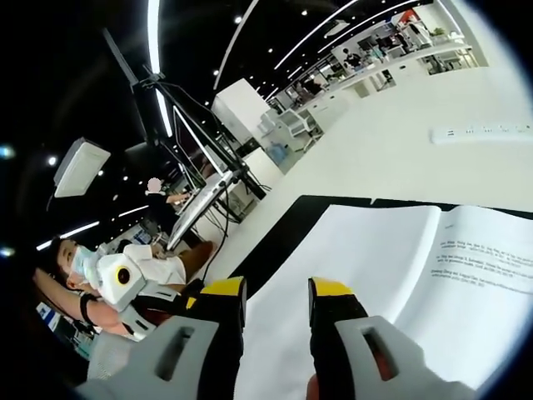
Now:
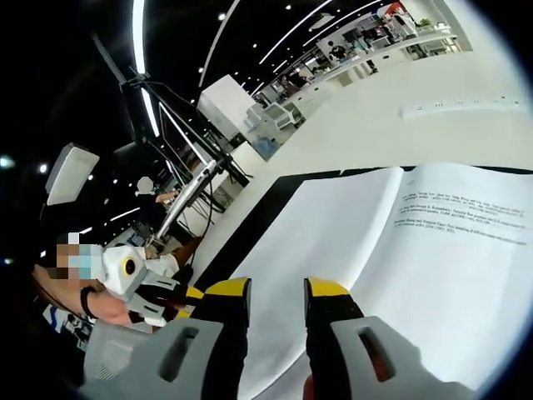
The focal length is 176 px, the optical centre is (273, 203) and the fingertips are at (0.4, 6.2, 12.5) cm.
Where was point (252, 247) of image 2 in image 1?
[273, 272]
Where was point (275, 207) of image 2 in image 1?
[298, 231]
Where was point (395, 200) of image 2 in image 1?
[432, 245]
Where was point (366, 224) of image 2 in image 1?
[401, 269]
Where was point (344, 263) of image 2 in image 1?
[377, 310]
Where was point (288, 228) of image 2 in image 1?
[314, 259]
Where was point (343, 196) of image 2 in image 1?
[376, 230]
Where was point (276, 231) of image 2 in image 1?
[300, 259]
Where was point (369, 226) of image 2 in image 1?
[406, 271]
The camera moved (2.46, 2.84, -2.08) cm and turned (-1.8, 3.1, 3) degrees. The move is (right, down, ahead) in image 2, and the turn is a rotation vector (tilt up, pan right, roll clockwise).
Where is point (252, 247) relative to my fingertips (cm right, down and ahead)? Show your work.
Match in image 1: (273, 272)
Lens distortion: too large to triangulate
Estimated depth ~ 26.9 cm
Right of the camera = (x - centre x) * depth / focal length = (252 - 273) * 26.9 / 176 = -3.2 cm
Down from the camera = (y - centre y) * depth / focal length = (247 - 203) * 26.9 / 176 = 6.7 cm
From the fingertips = (right, down, depth) - fingertips = (-3.2, 6.7, 26.9) - (0.4, 6.2, 12.5) = (-3.6, 0.5, 14.4) cm
Would closing now pinch that exact spot? no
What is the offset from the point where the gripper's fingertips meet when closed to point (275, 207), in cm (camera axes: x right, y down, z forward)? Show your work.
Match in image 1: (298, 231)
Lens distortion: small
With the camera's turn undone = (298, 231) rotated by (1.8, -3.1, -3) degrees = (290, 224)
Parallax in y = 224 - 207 = 17 px
Pixels from centre = 224 - 203 = 21 px
Depth = (focal length * move down - pixels from centre * move ahead) / parallax = (176 * 2.84 - 21 * (-2.08)) / 17 = (499.84 - (-43.68)) / 17 = 543.52 / 17 = 32.0 cm
Right of the camera = (x - centre x) * depth / focal length = (275 - 273) * 32.0 / 176 = 0.4 cm
Down from the camera = (y - centre y) * depth / focal length = (207 - 203) * 32.0 / 176 = 0.7 cm
From the fingertips = (right, down, depth) - fingertips = (0.4, 0.7, 32.0) - (0.4, 6.2, 12.5) = (0.0, -5.5, 19.5) cm
Would closing now pinch that exact spot? no
